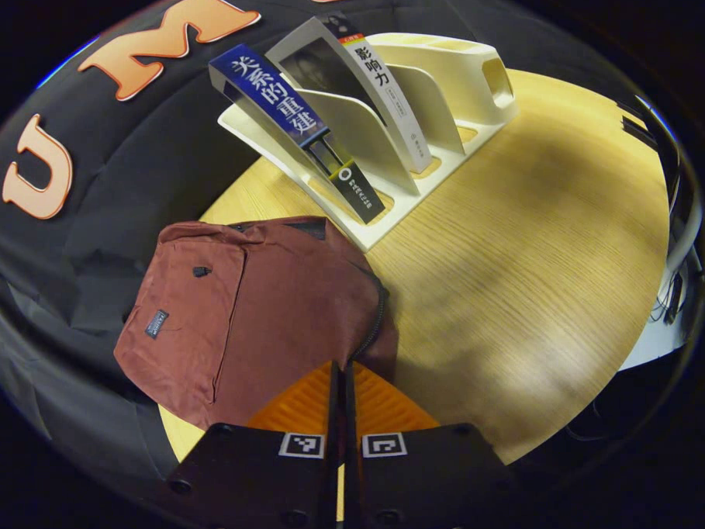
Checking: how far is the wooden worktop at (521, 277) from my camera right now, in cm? 17.4 centimeters from the camera.
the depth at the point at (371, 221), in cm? Depth: 26.7 centimeters.
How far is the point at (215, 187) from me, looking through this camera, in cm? Estimated at 54.9 centimeters.
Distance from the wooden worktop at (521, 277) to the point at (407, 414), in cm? Best guess: 15.9 centimeters.
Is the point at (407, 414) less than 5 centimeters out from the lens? no
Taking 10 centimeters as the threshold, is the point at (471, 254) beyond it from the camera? yes
